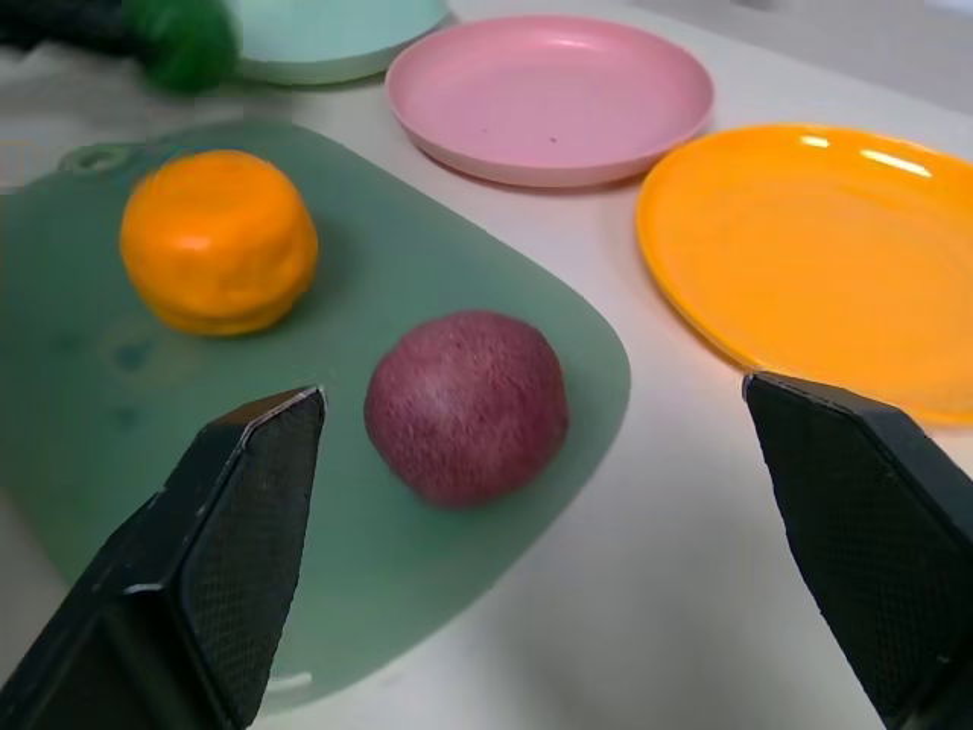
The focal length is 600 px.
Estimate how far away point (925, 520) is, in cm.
6.1
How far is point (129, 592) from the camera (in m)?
0.054
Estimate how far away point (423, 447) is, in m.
0.169
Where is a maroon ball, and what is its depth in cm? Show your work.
Pixel: (467, 405)
Edge pixels: (375, 446), (561, 368)
Apparent span = √((561 - 375)² + (446 - 368)²) = 202 px
Actual span ≈ 6.2 cm
Depth = focal length × actual span / apparent span = 600 × 6.2 / 202 = 18.4 cm
